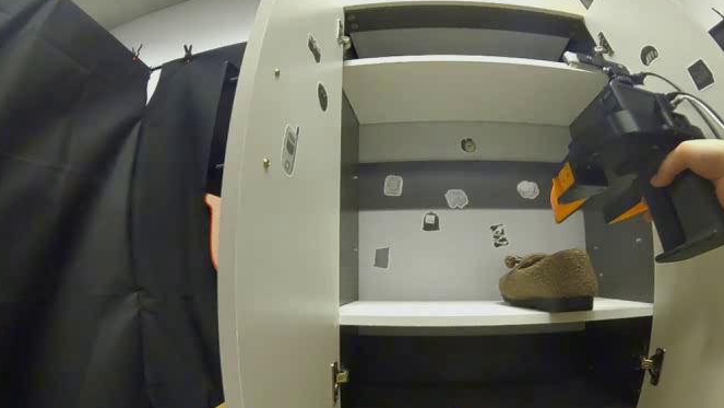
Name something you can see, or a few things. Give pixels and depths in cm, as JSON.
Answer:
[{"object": "shoe cabinet", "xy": [469, 89], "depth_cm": 66.2}]

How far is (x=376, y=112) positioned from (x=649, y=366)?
0.78 meters

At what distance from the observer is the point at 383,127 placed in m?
0.81

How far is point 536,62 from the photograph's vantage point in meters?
0.55

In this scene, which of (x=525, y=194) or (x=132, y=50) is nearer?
(x=525, y=194)

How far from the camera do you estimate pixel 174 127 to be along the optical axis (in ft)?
3.46

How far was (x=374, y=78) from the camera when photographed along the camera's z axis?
0.65m

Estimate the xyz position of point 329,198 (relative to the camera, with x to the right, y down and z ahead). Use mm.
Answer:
(-43, -9, 460)

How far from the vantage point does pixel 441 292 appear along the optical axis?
718 millimetres

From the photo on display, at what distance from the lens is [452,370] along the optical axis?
640 mm

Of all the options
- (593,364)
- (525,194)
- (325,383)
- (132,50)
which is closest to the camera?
(325,383)

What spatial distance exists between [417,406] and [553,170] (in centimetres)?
63.1

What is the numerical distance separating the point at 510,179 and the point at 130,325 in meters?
1.10

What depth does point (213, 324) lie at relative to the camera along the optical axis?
3.072 feet

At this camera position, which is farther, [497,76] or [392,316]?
[497,76]

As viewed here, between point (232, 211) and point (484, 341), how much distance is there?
616mm

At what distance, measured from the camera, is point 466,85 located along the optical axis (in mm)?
649

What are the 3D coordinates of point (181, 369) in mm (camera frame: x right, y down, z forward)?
(-581, 566, 884)
